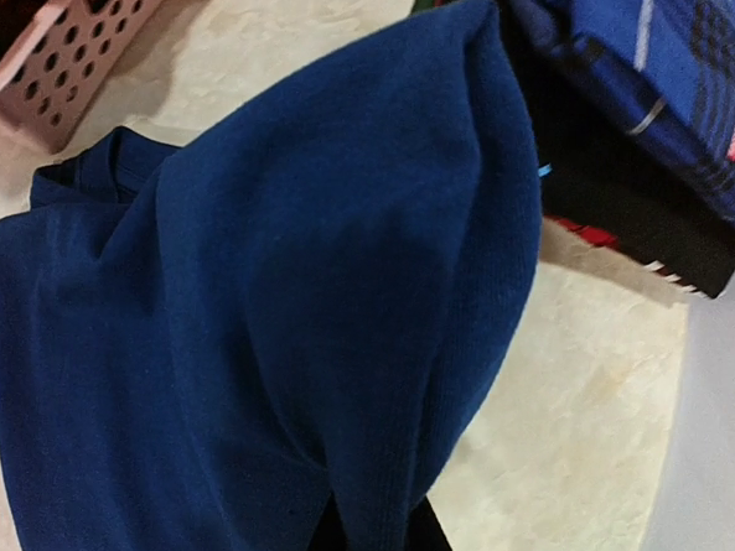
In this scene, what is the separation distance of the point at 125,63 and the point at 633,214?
0.904ft

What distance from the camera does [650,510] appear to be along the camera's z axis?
0.847 feet

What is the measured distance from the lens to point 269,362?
0.100m

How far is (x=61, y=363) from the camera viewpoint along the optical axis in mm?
150

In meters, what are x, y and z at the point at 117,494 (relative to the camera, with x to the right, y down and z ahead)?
(-0.111, 0.097, 0.147)

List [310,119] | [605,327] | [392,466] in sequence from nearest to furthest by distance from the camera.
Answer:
[392,466], [310,119], [605,327]

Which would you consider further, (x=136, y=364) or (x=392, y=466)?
(x=136, y=364)

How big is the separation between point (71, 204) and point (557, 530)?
339 millimetres

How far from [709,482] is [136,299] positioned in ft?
1.450

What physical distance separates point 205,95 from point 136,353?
0.133m

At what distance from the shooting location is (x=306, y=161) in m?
0.096

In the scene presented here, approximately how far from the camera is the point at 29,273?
0.490 feet

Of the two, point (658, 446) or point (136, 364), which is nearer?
point (136, 364)

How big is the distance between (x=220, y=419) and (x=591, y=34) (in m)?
0.156

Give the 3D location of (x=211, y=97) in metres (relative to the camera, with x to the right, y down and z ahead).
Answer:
(-0.081, -0.093, 0.197)

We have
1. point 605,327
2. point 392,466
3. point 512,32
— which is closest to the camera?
point 392,466

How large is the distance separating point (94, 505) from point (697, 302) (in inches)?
17.34

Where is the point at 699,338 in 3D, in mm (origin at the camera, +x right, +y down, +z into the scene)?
(288, 55, 286)

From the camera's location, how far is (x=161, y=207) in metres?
0.125

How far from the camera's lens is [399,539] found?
0.068 m

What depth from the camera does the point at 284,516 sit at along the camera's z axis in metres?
0.108

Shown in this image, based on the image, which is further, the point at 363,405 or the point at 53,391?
the point at 53,391

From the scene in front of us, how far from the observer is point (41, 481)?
14.0cm
